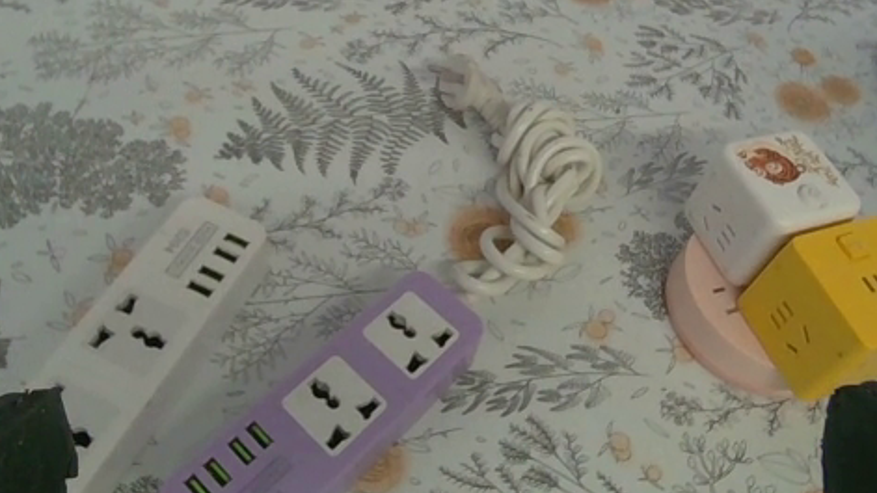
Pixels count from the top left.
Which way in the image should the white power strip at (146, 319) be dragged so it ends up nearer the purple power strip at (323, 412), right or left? right
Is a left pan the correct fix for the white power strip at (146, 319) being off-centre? yes
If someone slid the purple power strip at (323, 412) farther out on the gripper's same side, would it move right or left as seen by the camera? left
